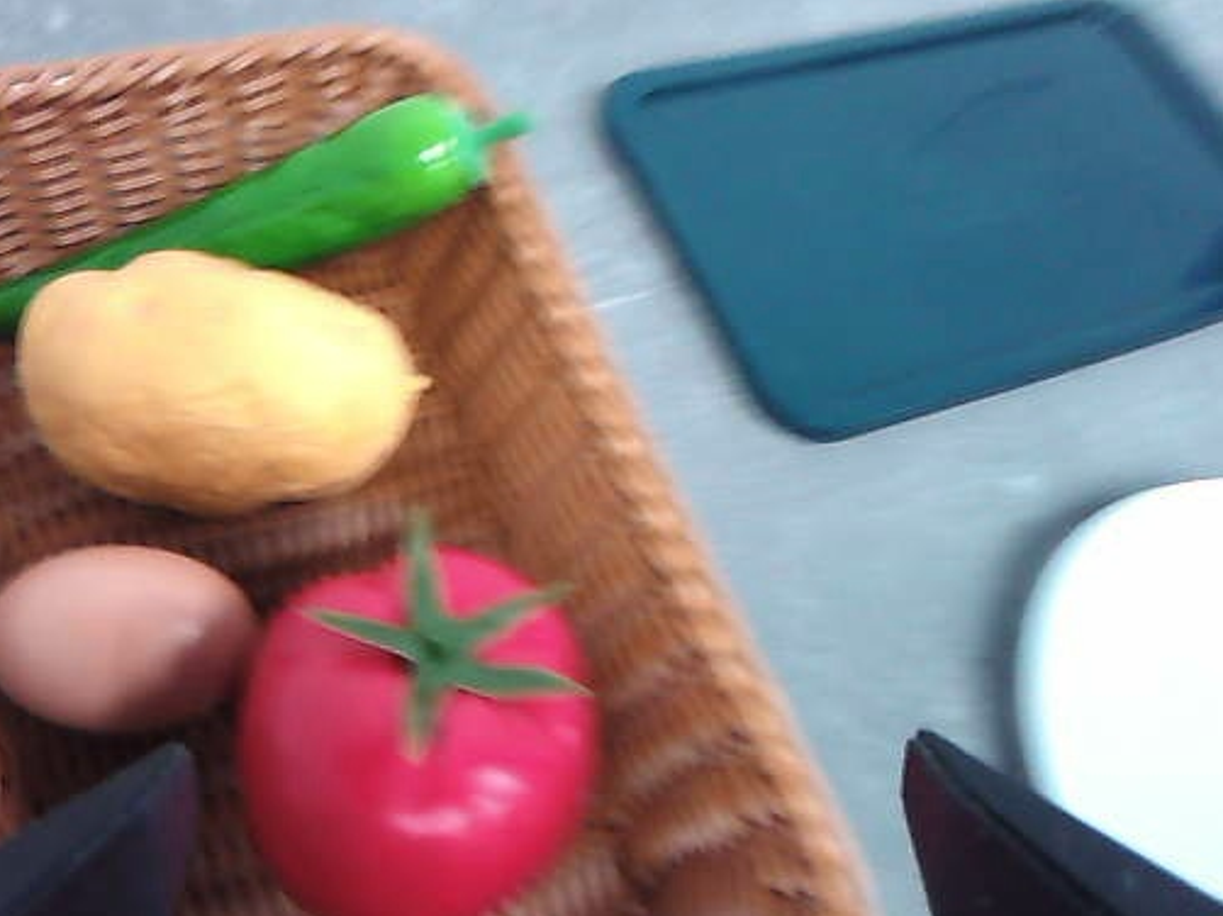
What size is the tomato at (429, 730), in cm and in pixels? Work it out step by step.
Real span: about 7.8 cm
Edge pixels: (256, 840), (573, 639)
Span in the image = sqrt((573 - 256)^2 + (840 - 639)^2) = 375 px
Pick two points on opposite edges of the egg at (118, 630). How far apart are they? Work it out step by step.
Real span: about 4.2 cm
Edge pixels: (118, 546), (118, 729)
Span in the image = 729 - 546 = 183 px
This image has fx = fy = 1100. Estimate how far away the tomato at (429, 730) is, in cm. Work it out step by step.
Depth = focal length * real span / span in the image = 1100 * 7.8 / 375 = 22.9 cm
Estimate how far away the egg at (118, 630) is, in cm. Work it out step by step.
Depth = focal length * real span / span in the image = 1100 * 4.2 / 183 = 25.2 cm
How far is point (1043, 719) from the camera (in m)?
0.316
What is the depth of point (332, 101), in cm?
32.8
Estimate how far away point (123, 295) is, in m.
0.264
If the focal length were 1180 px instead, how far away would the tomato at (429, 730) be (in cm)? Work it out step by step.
Depth = focal length * real span / span in the image = 1180 * 7.8 / 375 = 24.5 cm
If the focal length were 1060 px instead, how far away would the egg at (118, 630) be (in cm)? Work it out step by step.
Depth = focal length * real span / span in the image = 1060 * 4.2 / 183 = 24.3 cm
